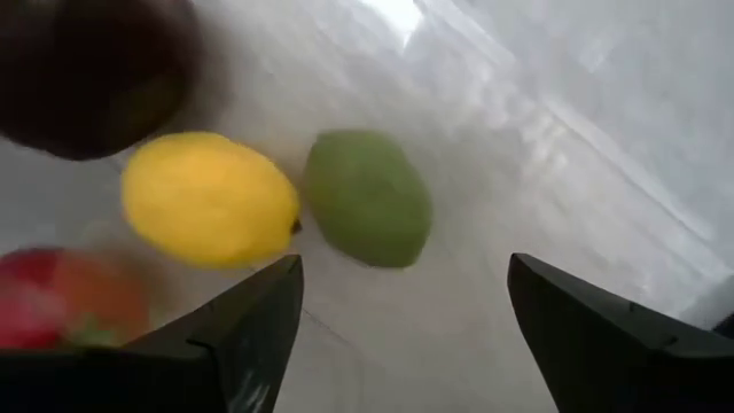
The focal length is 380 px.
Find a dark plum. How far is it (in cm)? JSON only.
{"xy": [92, 69], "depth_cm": 11.0}
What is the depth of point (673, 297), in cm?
17.1
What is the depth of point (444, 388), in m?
0.195
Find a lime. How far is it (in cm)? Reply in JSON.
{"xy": [367, 197], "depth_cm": 17.1}
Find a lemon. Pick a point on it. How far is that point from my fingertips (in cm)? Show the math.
Where the fingertips would meet: at (408, 273), depth ≈ 10.9 cm
Lemon: at (210, 197), depth ≈ 12.1 cm
Ahead = object depth − fingertip depth = 12.1 − 10.9 = 1.2 cm
Right of the fingertips ≈ -6.3 cm
Down from the fingertips ≈ -2.2 cm
Straight-line distance = √(ahead² + right² + down²) = √(1.2² + (-6.3)² + (-2.2)²) = 6.8 cm
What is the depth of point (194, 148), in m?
0.124
